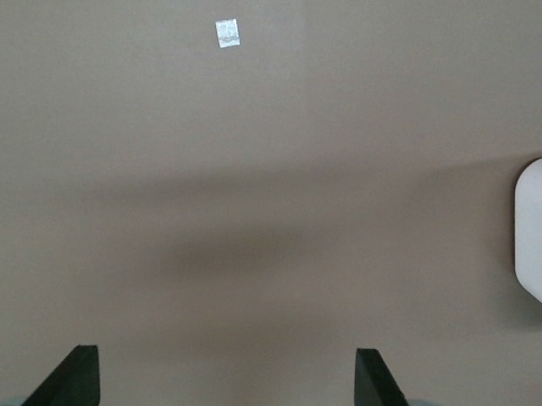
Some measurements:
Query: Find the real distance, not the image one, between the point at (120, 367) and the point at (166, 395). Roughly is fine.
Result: 8 centimeters
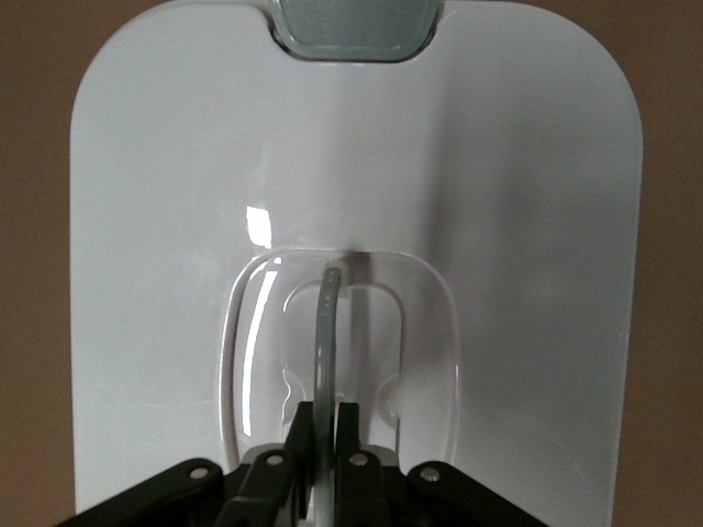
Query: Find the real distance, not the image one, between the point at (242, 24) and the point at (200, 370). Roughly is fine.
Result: 17 centimeters
